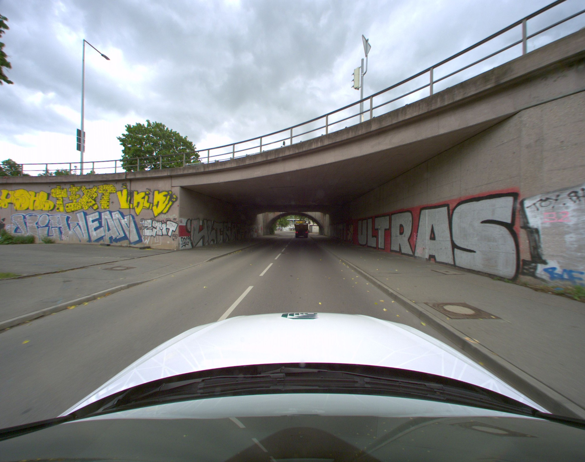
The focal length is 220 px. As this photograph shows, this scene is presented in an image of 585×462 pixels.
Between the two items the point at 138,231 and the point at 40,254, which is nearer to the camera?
the point at 40,254

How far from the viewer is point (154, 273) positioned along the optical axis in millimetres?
8035

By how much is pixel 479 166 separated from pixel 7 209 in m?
30.5

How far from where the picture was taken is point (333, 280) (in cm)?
691

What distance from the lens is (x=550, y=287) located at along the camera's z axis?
5.01 metres

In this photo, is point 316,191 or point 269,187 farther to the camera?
point 316,191

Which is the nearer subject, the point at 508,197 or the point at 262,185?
the point at 508,197

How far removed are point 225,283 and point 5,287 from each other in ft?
17.2

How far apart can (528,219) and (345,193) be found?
1353cm

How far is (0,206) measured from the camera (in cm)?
1740

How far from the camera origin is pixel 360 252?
14.3 meters

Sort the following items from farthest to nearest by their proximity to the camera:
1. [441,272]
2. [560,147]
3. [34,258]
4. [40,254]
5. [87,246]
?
1. [87,246]
2. [40,254]
3. [34,258]
4. [441,272]
5. [560,147]

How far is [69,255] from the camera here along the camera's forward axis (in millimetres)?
11019

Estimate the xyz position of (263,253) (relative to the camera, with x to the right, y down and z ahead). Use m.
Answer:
(-2.27, 1.64, 15.09)

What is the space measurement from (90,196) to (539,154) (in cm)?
2456

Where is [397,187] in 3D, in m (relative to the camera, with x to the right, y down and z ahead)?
(5.88, -2.45, 12.77)

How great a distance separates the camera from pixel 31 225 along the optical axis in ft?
56.7

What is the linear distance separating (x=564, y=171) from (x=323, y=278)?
6.44 m

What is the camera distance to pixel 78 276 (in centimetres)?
706

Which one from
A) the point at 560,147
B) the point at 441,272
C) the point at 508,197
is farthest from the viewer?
the point at 441,272

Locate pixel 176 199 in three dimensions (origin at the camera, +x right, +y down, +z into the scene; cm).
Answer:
(-825, -207, 1505)

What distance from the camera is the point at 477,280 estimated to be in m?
6.17

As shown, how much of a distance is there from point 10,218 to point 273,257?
21720mm
